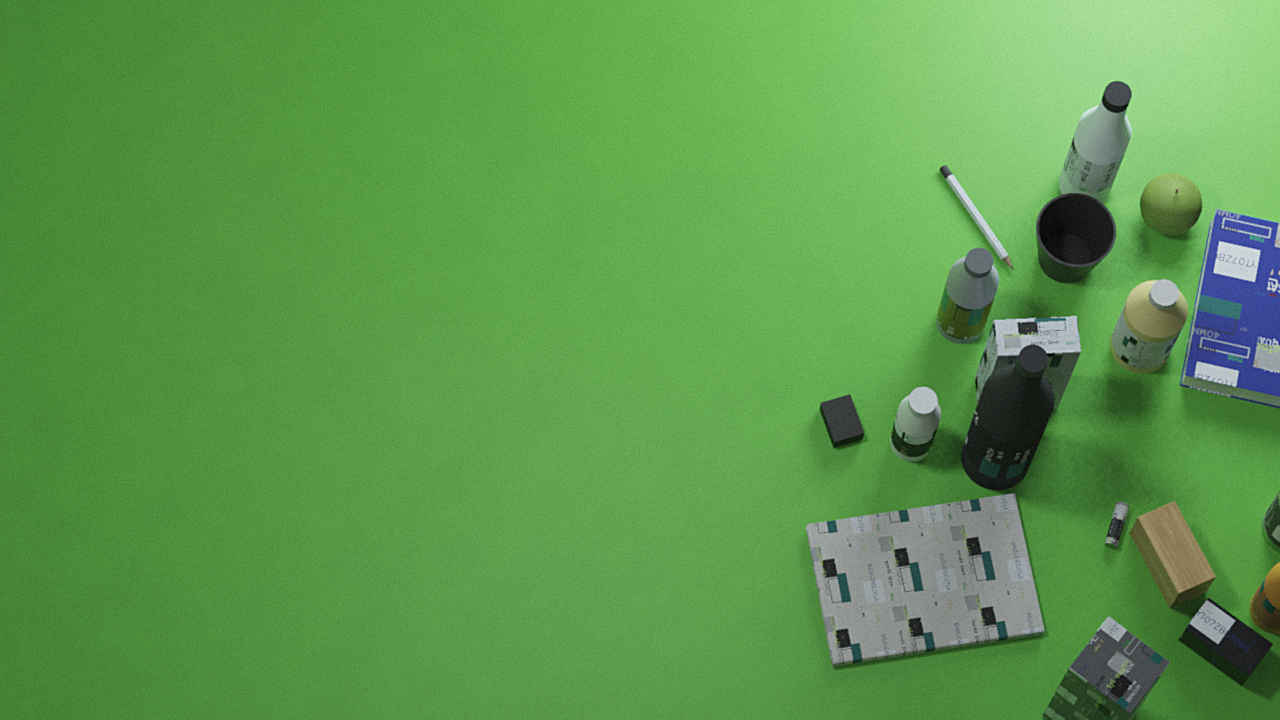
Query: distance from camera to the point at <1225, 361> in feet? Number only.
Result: 11
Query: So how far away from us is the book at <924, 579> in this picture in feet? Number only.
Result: 11
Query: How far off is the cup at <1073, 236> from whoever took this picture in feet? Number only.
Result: 11
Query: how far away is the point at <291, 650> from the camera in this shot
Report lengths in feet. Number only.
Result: 11
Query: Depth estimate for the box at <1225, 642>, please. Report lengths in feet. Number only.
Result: 11
